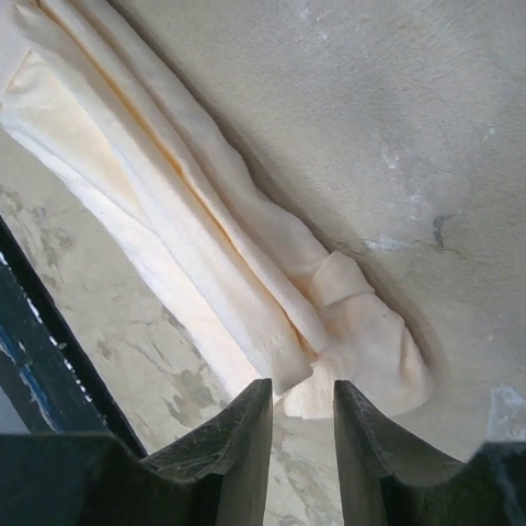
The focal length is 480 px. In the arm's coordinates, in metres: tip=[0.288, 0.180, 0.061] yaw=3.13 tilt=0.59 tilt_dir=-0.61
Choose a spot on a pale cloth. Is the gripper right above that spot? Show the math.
Pale cloth: pixel (287, 320)
Spot straight below the gripper: (344, 335)
Error right in the picture: about -0.015 m
Error up in the picture: about 0.009 m
Picture right, in the arm's axes = (cos(yaw), sin(yaw)) = (cos(3.13), sin(3.13)) = (-1.000, 0.012)
Picture up, in the arm's axes = (-sin(yaw), cos(yaw)) = (-0.012, -1.000)
Move = error right * picture right + error up * picture up = -0.015 * (-1.000, 0.012) + 0.009 * (-0.012, -1.000) = (0.015, -0.009) m
Goal = tip + move = (0.288, 0.180) + (0.015, -0.009) = (0.303, 0.171) m
Length of the move = sqrt(0.015^2 + (-0.009)^2) = 0.017 m
Lined up (within 0.02 m)? 0.017 < 0.02, so yes
